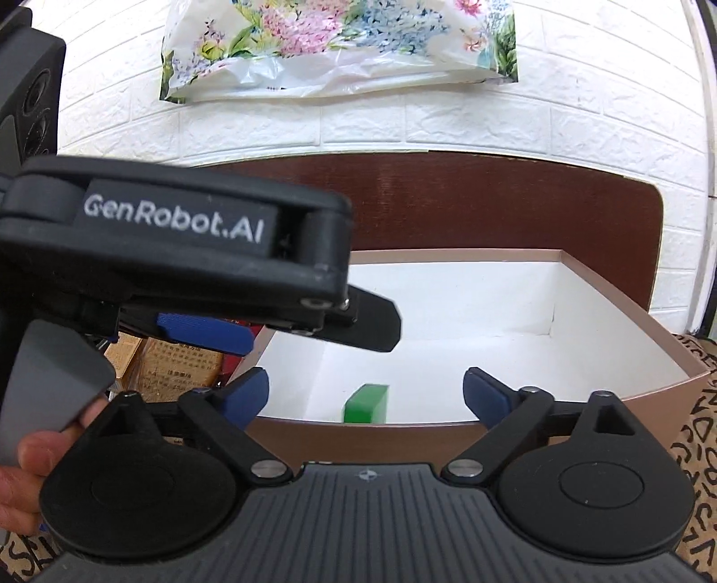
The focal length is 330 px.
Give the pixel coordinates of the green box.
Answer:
(366, 402)

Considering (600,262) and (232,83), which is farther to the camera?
(600,262)

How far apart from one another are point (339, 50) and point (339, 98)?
0.064 m

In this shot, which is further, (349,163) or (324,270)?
(349,163)

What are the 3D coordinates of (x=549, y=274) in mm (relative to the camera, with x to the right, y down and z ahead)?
(219, -20, 365)

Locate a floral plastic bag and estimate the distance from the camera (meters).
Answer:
(341,45), 0.301 meters

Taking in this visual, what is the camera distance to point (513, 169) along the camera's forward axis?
0.344m

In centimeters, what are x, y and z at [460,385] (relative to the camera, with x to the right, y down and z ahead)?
(9.7, 9.8, 33.1)

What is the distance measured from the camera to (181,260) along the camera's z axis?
0.149 feet

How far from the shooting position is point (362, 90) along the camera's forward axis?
1.110ft

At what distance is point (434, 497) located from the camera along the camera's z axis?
0.049 meters

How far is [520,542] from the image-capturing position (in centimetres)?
3.6

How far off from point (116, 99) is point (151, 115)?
0.308ft

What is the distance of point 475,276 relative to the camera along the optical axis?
377mm

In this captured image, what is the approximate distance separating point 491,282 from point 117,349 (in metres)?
0.404

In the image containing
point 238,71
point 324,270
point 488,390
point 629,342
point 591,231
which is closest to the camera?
point 324,270

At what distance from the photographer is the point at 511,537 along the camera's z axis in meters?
0.038

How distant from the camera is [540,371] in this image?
334mm

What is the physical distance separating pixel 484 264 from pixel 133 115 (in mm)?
537
